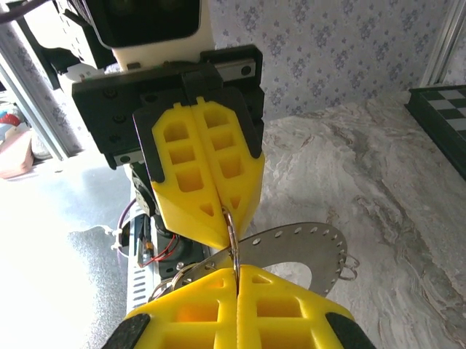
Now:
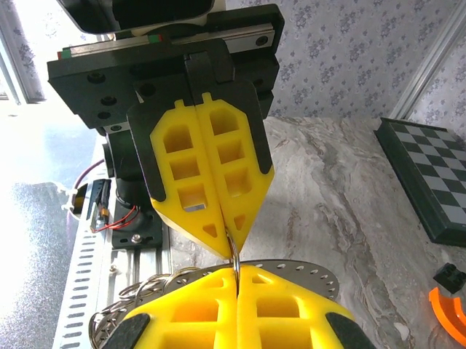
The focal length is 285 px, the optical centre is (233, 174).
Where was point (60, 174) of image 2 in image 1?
[105, 217]
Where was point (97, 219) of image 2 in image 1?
[144, 253]
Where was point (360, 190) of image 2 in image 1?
[399, 173]
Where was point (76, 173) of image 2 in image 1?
[119, 213]
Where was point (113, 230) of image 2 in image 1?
[159, 261]
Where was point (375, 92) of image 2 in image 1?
[398, 63]
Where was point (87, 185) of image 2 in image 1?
[129, 222]
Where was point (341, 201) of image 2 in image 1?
[379, 188]
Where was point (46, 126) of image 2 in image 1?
[87, 174]
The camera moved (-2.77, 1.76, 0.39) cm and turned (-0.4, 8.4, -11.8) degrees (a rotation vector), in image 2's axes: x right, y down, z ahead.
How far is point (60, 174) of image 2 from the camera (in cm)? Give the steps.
Same point in image 1: (105, 217)
Lens distortion: small
Corrected for the turn = (105, 217) rotated by (0.4, -8.4, 11.8) degrees = (45, 185)
Parallax in x = 45 - 60 = -15 px
Pixels from centre = 45 - 233 = -188 px
Depth = (focal length * move right - pixels from centre * move ahead) / parallax = (285 * (-2.77) - (-188) * 0.39) / (-15) = (-789.45 - (-73.32)) / (-15) = -716.13 / (-15) = 47.7 cm
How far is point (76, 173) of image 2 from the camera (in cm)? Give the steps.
Same point in image 1: (119, 213)
Lens distortion: small
Corrected for the turn = (119, 213) rotated by (0.4, -8.4, 11.8) degrees = (61, 183)
Parallax in x = 61 - 76 = -15 px
Pixels from centre = 61 - 233 = -172 px
Depth = (focal length * move right - pixels from centre * move ahead) / parallax = (285 * (-2.77) - (-172) * 0.39) / (-15) = (-789.45 - (-67.08)) / (-15) = -722.37 / (-15) = 48.2 cm
